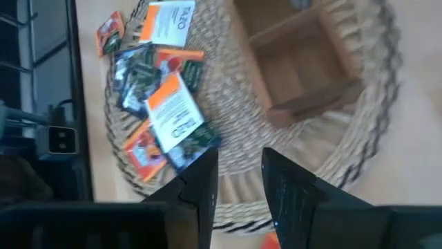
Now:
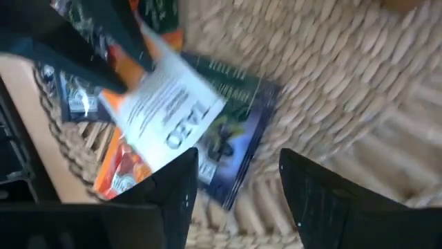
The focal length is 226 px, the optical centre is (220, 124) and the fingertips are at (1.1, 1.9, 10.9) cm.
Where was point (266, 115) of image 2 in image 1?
[215, 147]
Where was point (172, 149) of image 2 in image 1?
[174, 137]
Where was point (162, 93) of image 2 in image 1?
[177, 108]
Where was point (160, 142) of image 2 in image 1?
[169, 132]
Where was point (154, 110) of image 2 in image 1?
[171, 115]
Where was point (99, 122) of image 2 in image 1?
[136, 116]
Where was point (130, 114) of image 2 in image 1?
[158, 114]
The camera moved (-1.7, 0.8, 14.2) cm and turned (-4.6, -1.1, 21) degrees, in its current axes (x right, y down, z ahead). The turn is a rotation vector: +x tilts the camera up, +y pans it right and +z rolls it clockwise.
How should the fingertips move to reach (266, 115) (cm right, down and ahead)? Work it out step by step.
In image 1: (215, 147)
Lens distortion: small
Corrected for the turn = (215, 147) rotated by (4.6, 1.1, -21) degrees = (225, 129)
Disparity in x = 225 - 266 = -41 px
Pixels from centre = 225 - 220 = 5 px
Depth = (focal length · move right - pixels from centre · move ahead) / disparity = (226 · (-1.7) - 5 · 14.2) / (-41) = (-384.2 - 71) / (-41) = -455.2 / (-41) = 11.1 cm
Right of the camera = (x - centre x) · depth / focal length = (266 - 220) · 11.1 / 226 = 2.3 cm
Down from the camera = (y - centre y) · depth / focal length = (115 - 124) · 11.1 / 226 = -0.4 cm
From the fingertips = (right, down, depth) - fingertips = (2.3, -0.4, 11.1) - (1.1, 1.9, 10.9) = (1.2, -2.3, 0.2) cm
Would closing now pinch that exact spot? no
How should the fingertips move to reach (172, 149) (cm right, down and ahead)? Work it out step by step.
In image 1: (174, 137)
Lens distortion: small, but the parallax is too slight for a reliable depth
Estimated depth ≈ 13.9 cm
Right of the camera = (x - centre x) · depth / focal length = (172 - 220) · 13.9 / 226 = -3.0 cm
Down from the camera = (y - centre y) · depth / focal length = (149 - 124) · 13.9 / 226 = 1.5 cm
From the fingertips = (right, down, depth) - fingertips = (-3.0, 1.5, 13.9) - (1.1, 1.9, 10.9) = (-4.1, -0.4, 3.0) cm
Would closing now pinch that exact spot? no
